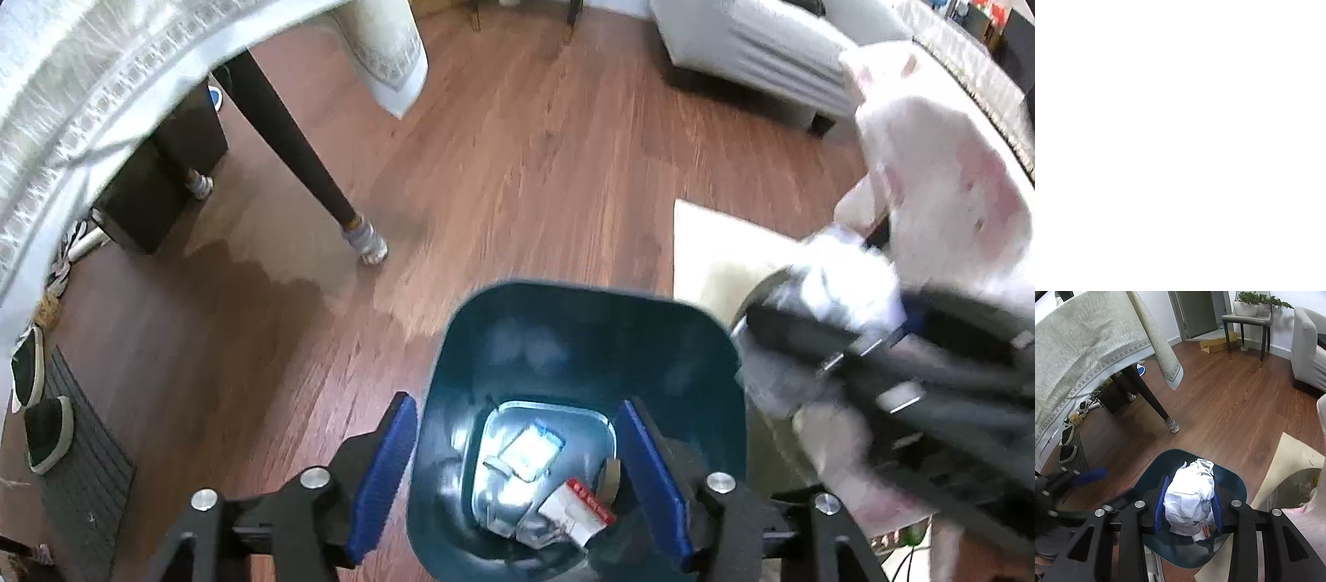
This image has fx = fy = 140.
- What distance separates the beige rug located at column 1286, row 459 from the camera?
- 18.6in
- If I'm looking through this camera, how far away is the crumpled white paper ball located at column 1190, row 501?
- 3.3in
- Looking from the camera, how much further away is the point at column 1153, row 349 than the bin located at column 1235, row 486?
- 2.5in
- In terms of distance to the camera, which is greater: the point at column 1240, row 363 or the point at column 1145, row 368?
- the point at column 1145, row 368
